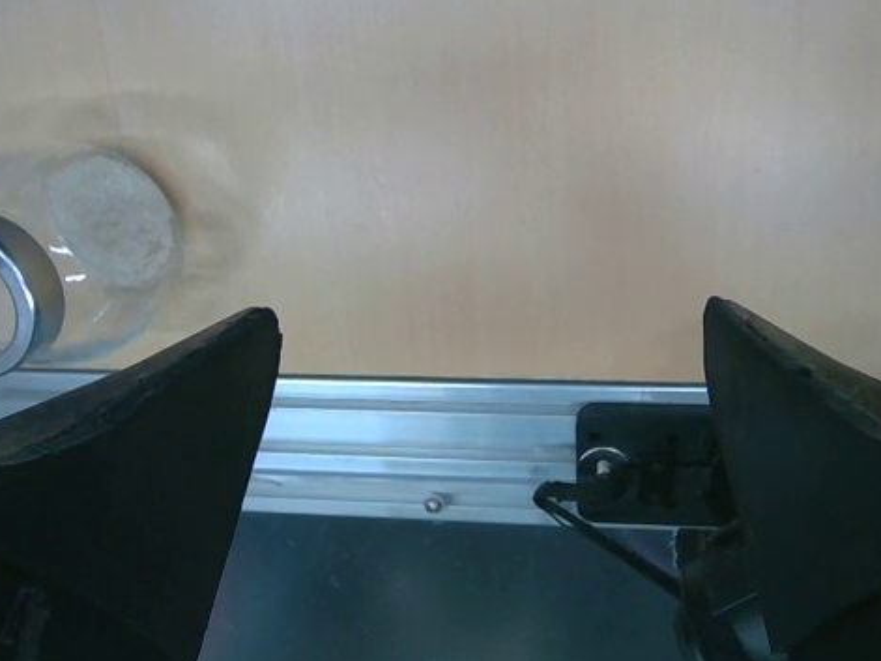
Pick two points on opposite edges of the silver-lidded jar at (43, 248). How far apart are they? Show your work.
Actual size ≈ 11.2 cm
Endpoints: (35, 154), (53, 363)
Size in pixels = √((53 − 35)² + (363 − 154)²) = 210 px
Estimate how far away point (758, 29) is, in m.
0.324
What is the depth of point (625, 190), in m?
0.352
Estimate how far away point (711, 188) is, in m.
0.347
